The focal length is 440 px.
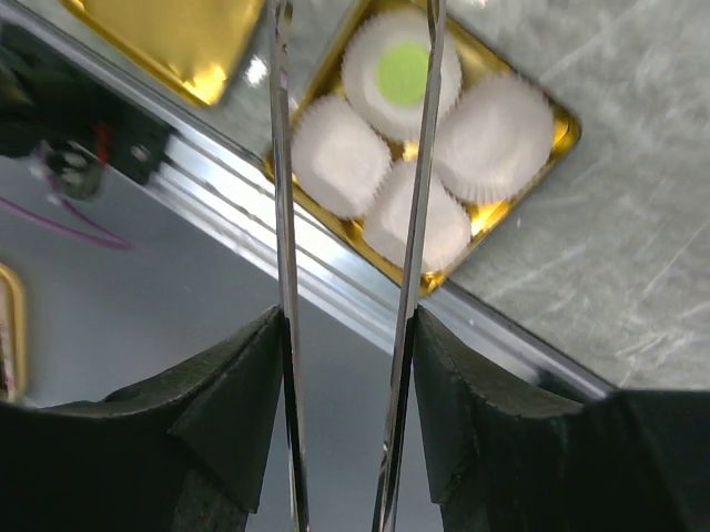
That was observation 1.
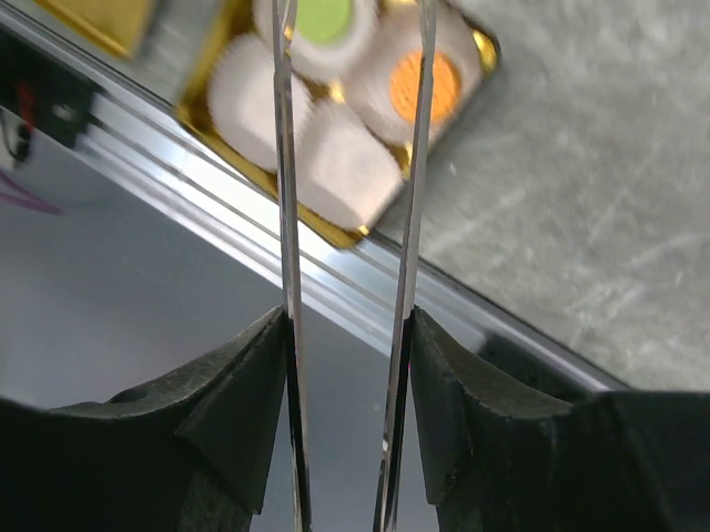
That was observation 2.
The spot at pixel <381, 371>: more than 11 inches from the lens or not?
Yep
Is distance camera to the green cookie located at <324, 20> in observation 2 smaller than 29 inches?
Yep
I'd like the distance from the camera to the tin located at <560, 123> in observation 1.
About 11.8 inches
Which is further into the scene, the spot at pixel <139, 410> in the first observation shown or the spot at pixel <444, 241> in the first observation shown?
The spot at pixel <444, 241> in the first observation shown
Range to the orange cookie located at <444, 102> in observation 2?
About 11.7 inches
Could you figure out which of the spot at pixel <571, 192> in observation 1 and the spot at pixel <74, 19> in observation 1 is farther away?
The spot at pixel <74, 19> in observation 1
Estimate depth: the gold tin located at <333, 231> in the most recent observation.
About 13.3 inches
